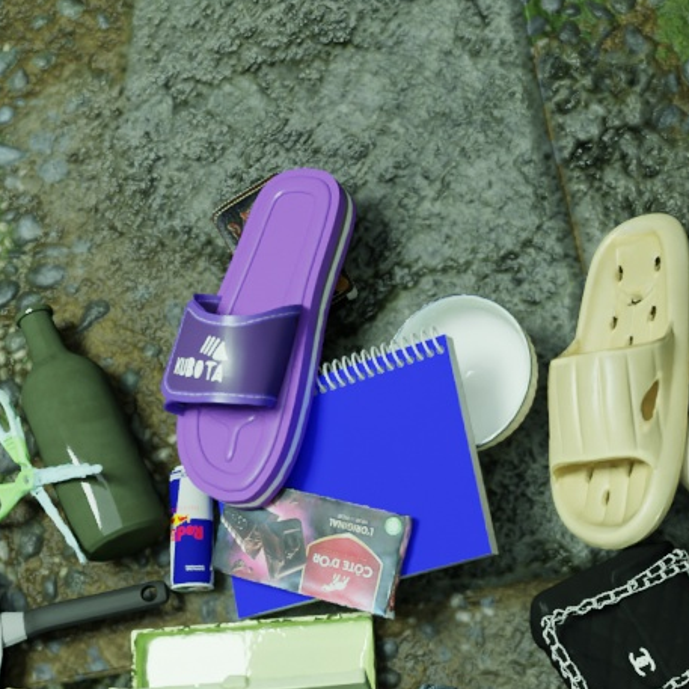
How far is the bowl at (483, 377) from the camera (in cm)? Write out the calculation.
Edge pixels: (423, 307), (522, 422)
Real size parallel to the image plane ~ 11.3 cm
Size in pixels = sqrt((522 - 423)**2 + (422 - 307)**2) = 152 px
Focal length ~ 1380 px
Distance = focal length * real size / size in pixels = 1380 * 11.3 / 152 = 102.6 cm
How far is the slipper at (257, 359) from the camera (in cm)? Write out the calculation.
Edge pixels: (294, 169), (212, 499)
Real size parallel to the image plane ~ 25.1 cm
Size in pixels = sqrt((294 - 212)**2 + (499 - 169)**2) = 340 px
Distance = focal length * real size / size in pixels = 1380 * 25.1 / 340 = 101.9 cm
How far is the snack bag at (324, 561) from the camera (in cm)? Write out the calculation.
Edge pixels: (219, 524), (401, 566)
Real size parallel to the image plane ~ 13.6 cm
Size in pixels = sqrt((401 - 219)**2 + (566 - 524)**2) = 187 px
Distance = focal length * real size / size in pixels = 1380 * 13.6 / 187 = 100.4 cm
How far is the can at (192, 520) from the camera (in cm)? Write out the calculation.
Edge pixels: (182, 466), (182, 591)
Real size parallel to the image plane ~ 9.6 cm
Size in pixels = 591 - 466 = 125 px
Distance = focal length * real size / size in pixels = 1380 * 9.6 / 125 = 106.0 cm
